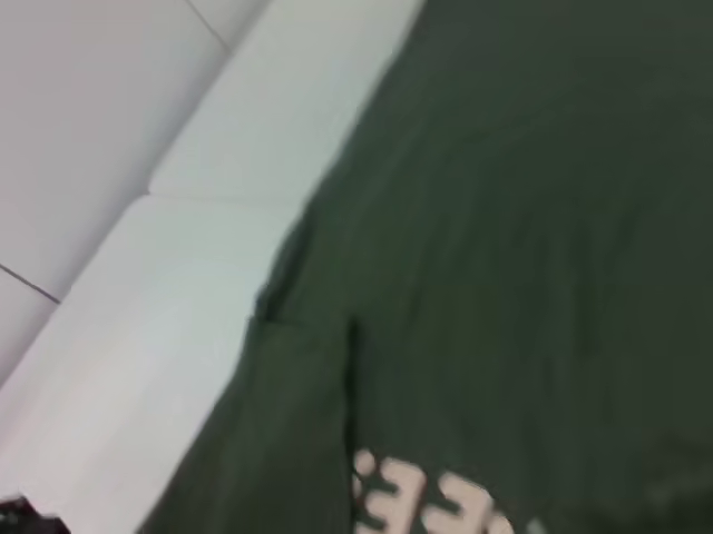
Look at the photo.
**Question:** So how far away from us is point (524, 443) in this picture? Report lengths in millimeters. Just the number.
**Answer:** 357

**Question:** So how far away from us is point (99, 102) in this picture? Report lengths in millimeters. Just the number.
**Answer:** 798

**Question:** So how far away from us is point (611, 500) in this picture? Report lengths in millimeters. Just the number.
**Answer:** 316

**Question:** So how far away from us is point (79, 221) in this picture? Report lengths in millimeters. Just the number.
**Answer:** 800

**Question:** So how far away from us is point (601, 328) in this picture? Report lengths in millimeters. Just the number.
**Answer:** 368

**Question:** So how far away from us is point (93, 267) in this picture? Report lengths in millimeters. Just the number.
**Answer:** 760

